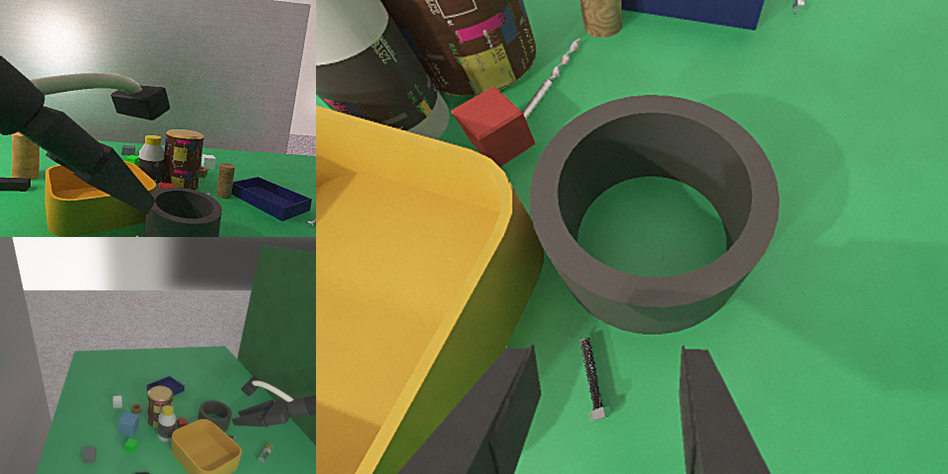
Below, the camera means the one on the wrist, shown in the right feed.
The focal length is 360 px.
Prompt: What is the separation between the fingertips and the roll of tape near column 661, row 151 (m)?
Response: 0.119

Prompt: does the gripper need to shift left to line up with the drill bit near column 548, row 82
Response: Yes

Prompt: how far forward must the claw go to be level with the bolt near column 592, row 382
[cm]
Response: 4.1

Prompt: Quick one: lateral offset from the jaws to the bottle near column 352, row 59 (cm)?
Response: left by 11.7

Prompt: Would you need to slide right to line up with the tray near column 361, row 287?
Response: No

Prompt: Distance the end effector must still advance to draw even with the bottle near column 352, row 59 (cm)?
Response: 10.1

